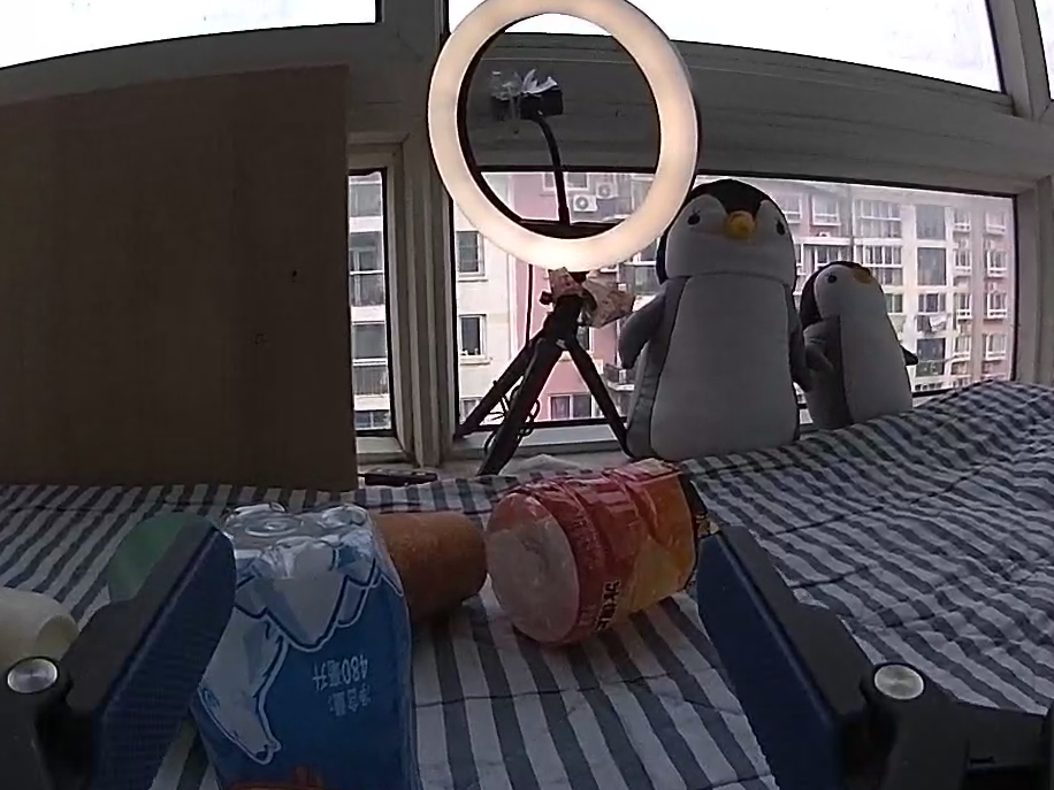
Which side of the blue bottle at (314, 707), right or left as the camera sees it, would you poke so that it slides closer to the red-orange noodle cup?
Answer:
left
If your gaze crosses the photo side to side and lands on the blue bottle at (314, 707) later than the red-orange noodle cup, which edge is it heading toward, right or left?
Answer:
left
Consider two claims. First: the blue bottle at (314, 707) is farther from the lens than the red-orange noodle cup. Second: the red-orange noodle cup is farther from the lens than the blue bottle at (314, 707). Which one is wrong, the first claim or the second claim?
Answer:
the first claim
